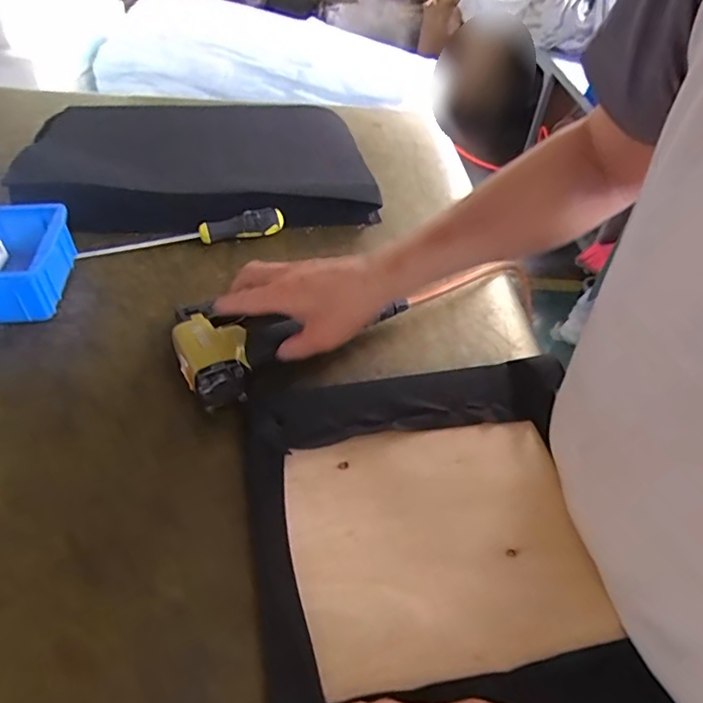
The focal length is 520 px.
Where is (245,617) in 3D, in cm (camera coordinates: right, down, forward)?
(-7.4, 18.6, 35.9)

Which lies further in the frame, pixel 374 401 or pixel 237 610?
pixel 374 401

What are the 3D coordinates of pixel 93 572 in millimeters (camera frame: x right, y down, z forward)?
(-183, 157, 363)

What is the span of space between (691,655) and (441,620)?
0.485 ft

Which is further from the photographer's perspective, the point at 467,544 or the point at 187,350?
the point at 187,350

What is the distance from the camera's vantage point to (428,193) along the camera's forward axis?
2.706 feet

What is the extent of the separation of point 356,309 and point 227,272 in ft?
0.81

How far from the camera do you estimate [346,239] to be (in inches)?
28.34

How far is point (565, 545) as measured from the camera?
1.300ft

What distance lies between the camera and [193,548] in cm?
38.5

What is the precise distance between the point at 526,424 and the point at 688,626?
0.20m

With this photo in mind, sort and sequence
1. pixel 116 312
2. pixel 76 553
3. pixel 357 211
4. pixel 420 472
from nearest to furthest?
pixel 76 553 → pixel 420 472 → pixel 116 312 → pixel 357 211

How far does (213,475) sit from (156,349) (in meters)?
0.18

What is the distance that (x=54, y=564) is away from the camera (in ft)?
1.20

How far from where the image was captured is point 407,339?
0.58 meters

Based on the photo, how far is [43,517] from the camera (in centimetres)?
38.9

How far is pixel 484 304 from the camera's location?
2.116ft

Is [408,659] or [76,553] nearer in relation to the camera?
[408,659]

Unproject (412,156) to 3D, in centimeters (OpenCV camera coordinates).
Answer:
(10.9, -34.7, 94.8)

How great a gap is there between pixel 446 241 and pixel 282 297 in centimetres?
14.6

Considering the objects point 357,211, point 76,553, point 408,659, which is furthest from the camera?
point 357,211

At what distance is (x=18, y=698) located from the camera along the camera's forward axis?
30.7 centimetres

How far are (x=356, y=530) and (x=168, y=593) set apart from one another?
0.464 feet
